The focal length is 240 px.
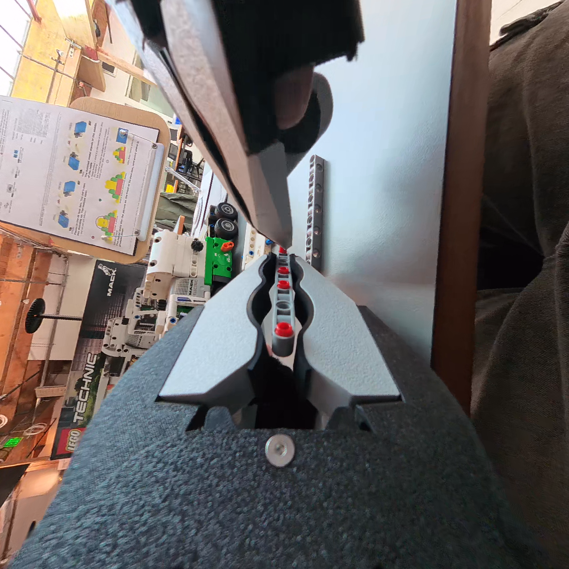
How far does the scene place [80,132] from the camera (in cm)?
53.2

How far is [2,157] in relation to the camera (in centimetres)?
55.5

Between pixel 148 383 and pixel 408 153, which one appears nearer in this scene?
pixel 148 383

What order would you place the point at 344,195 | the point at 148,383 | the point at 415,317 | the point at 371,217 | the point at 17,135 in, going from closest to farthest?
the point at 148,383 < the point at 415,317 < the point at 371,217 < the point at 344,195 < the point at 17,135

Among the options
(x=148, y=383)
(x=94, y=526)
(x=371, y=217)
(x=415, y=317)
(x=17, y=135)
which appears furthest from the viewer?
(x=17, y=135)

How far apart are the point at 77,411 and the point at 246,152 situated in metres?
0.565

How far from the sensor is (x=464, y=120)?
10.3 centimetres

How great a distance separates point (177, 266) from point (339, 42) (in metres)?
0.229

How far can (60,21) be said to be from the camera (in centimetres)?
477.9

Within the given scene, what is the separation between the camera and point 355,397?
0.064m

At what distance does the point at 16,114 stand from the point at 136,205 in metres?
0.351

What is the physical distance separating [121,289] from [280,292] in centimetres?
49.7

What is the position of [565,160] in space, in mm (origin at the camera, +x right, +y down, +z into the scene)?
(215, -95, 182)

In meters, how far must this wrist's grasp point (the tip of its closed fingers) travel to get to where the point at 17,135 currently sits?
0.798

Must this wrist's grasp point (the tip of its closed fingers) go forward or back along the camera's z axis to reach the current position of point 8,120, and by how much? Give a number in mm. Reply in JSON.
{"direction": "forward", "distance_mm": 396}

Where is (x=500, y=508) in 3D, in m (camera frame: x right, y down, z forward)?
(0.041, 0.042, 0.045)

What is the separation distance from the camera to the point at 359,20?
0.070 metres

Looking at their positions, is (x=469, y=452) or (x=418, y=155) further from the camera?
(x=418, y=155)

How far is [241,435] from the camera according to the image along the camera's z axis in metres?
0.052

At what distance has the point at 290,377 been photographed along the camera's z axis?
0.136m

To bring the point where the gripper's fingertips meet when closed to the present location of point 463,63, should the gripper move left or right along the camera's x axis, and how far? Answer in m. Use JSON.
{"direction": "right", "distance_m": 0.078}

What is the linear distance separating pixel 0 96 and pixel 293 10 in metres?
0.891

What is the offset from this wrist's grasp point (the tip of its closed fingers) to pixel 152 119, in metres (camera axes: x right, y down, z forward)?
(-0.291, -0.349, 0.372)

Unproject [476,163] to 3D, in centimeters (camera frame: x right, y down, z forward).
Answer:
(8.6, -5.4, 10.7)

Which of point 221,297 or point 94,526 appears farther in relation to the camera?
point 221,297

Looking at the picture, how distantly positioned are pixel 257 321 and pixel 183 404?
0.041m

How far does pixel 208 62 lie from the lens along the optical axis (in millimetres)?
66
